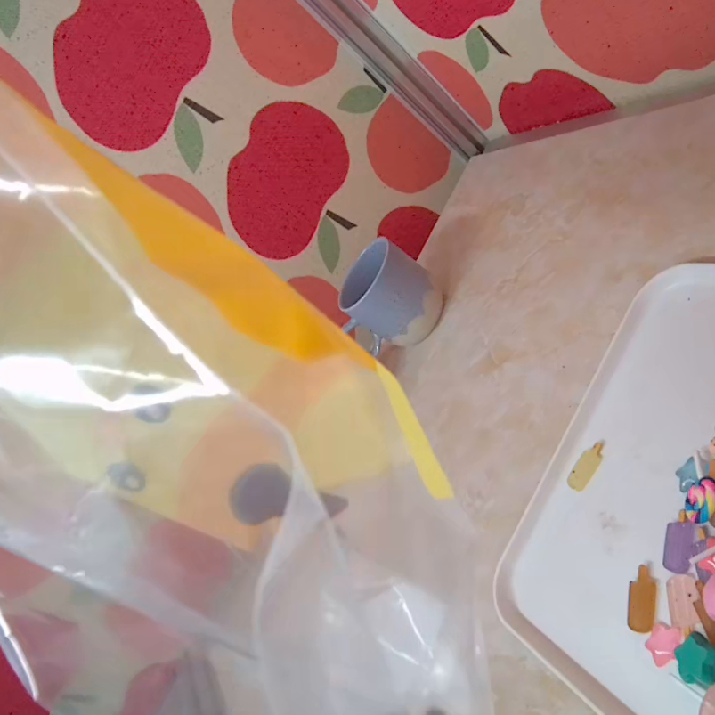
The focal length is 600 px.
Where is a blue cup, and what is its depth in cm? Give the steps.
Position in the image: (390, 298)
Endpoints: (350, 271), (428, 332)
Size in pixels = √((428 - 350)² + (332 - 271)²) = 99 px
True size ≈ 11.4 cm
Distance from the camera = focal length × true size / size in pixels = 600 × 11.4 / 99 = 69.1 cm
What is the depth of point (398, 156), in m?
0.819
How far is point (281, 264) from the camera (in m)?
0.776
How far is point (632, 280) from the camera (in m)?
0.479
